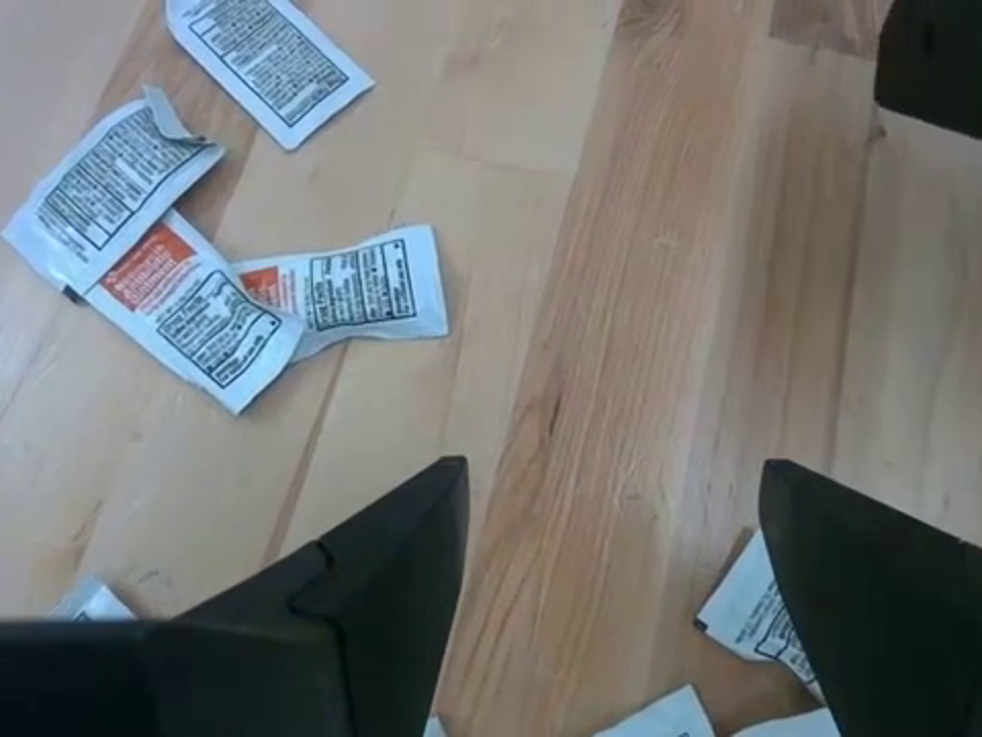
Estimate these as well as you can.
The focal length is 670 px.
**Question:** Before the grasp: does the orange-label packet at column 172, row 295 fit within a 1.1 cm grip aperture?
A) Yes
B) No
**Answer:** B) No

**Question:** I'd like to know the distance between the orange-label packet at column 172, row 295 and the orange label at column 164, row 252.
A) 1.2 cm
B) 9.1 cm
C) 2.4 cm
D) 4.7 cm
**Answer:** A) 1.2 cm

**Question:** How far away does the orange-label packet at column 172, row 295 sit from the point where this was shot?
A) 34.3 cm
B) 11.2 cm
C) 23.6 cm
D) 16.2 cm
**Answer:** D) 16.2 cm

